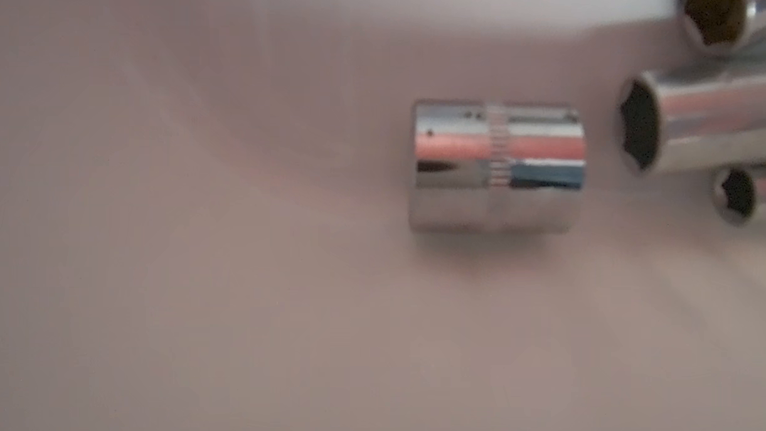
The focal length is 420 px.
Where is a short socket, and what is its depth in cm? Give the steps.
Position in the image: (497, 168)
Edges: (413, 164), (585, 170)
Apparent span = sqrt((585 - 413)^2 + (170 - 164)^2) = 172 px
Physical span: about 2.5 cm
Distance = focal length * physical span / apparent span = 420 * 2.5 / 172 = 6.1 cm
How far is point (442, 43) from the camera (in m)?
0.069
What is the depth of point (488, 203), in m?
0.061
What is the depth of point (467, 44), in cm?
6.9
